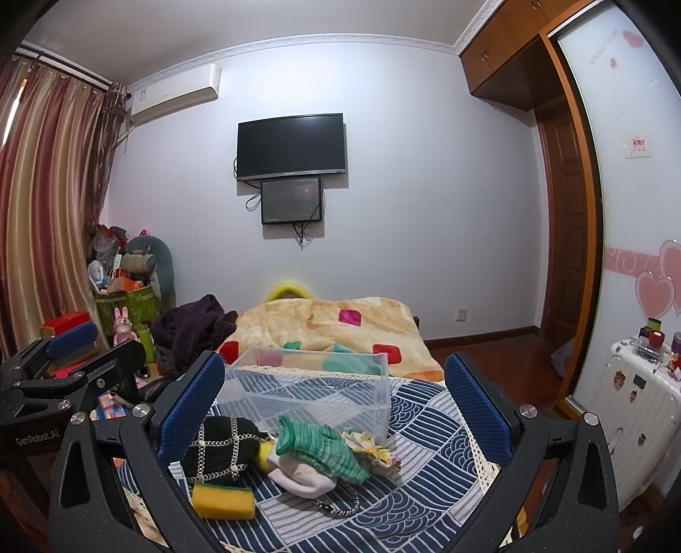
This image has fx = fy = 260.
Prompt: Say which is more distant from the camera: point (180, 174) or the black cap located at (221, 443). Answer in JSON.
Response: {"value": "point (180, 174)"}

Prompt: Can you tell how far point (226, 420) is from the camera, in metres? Answer in JSON.
Response: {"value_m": 0.28}

Prompt: How far into the scene is point (292, 60), counting from the camera, in metres? Answer in JSON.
Response: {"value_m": 1.45}

